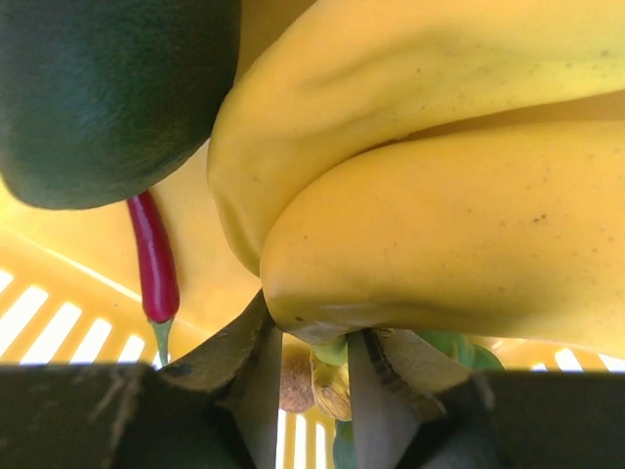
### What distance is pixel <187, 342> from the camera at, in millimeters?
202

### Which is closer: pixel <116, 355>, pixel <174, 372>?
pixel <174, 372>

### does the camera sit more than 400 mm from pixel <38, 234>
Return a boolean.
False

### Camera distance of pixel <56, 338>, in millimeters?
166

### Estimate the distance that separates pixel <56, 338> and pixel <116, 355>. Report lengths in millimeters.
24

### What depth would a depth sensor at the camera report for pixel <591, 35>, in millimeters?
63

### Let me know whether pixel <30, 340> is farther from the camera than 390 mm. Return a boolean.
False

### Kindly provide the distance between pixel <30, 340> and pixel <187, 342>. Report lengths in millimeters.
64

